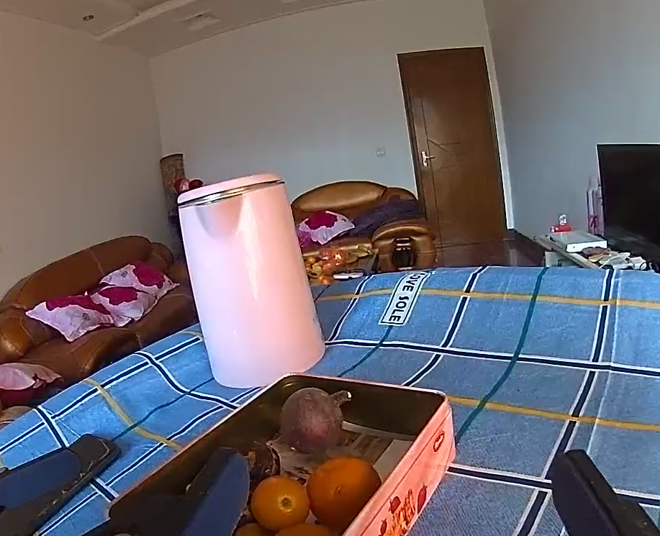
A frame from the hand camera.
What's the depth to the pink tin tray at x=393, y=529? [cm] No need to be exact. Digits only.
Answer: 20
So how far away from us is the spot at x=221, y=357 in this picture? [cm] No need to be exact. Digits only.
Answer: 47
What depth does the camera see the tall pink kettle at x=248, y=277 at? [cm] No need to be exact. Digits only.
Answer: 44
